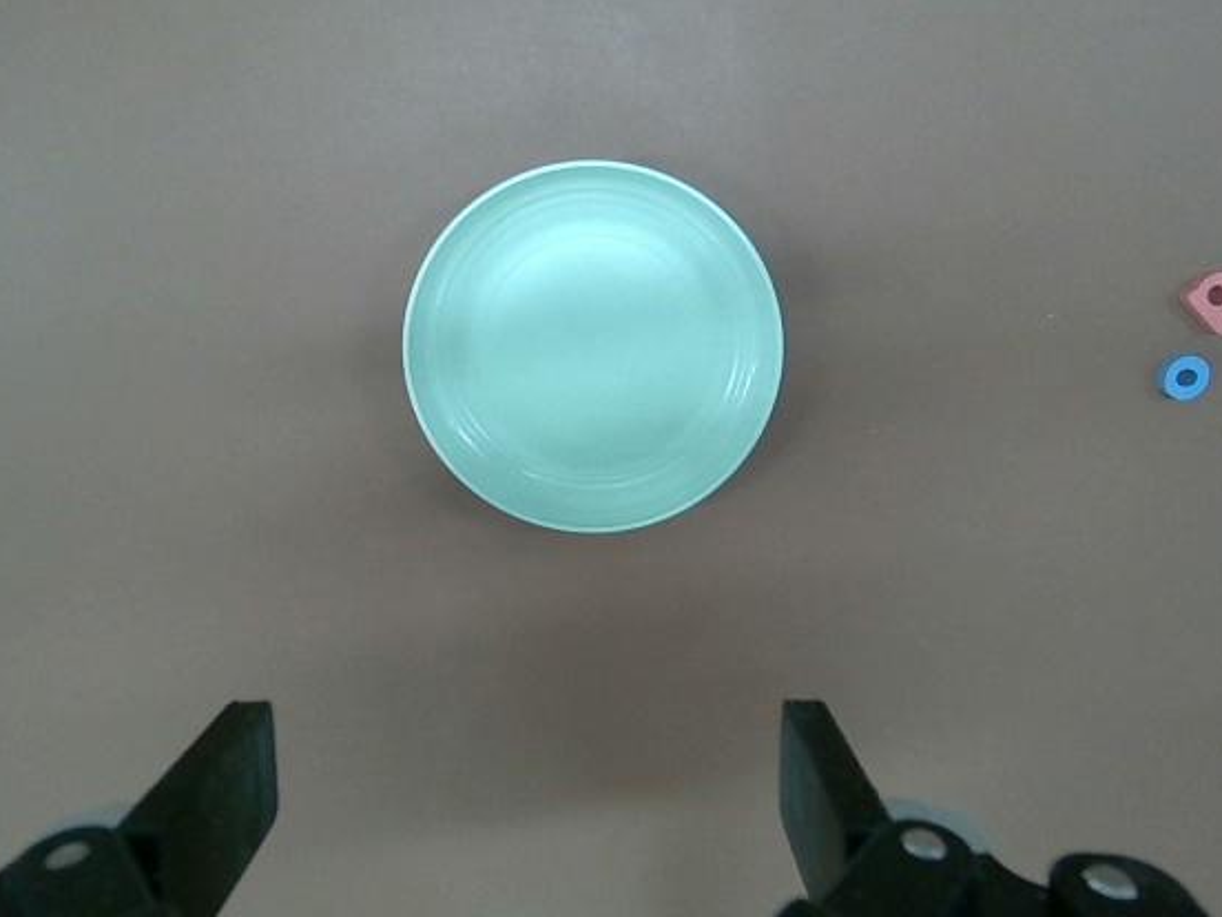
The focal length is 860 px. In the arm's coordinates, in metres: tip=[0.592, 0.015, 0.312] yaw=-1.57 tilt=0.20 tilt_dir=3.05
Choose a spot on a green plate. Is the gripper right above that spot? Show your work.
Green plate: at (594, 342)
Spot straight below the gripper: (574, 343)
Offset right in the picture ≈ 0.010 m
Offset up in the picture ≈ 0.000 m
Picture right, in the arm's axes = (cos(yaw), sin(yaw)) = (cos(-1.57), sin(-1.57)) = (0.001, -1.000)
Picture up, in the arm's axes = (-sin(yaw), cos(yaw)) = (1.000, 0.001)
Move = offset right · picture right + offset up · picture up = 0.010 · (0.001, -1.000) + 0.000 · (1.000, 0.001) = (0.000, -0.010) m
Goal = tip + move = (0.592, 0.015) + (0.000, -0.010) = (0.592, 0.005) m
Length of the move = √(0.000² + (-0.010)²) = 0.010 m
Lined up (within 0.02 m)? 0.010 < 0.02, so yes
